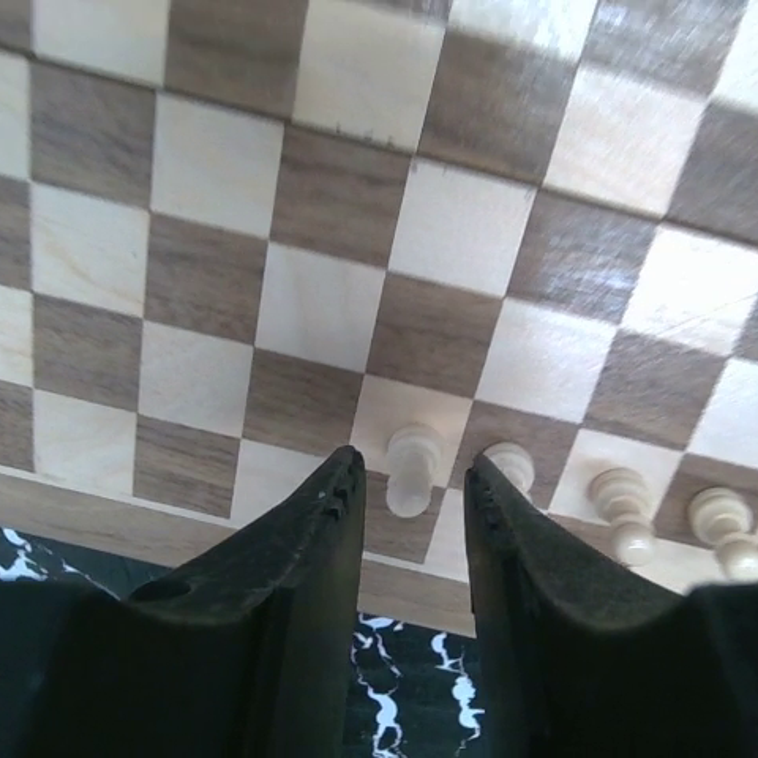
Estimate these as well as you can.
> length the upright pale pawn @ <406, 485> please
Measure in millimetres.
26 mm.
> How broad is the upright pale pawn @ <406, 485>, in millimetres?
14 mm.
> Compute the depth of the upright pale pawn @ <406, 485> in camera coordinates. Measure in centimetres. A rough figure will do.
19 cm.
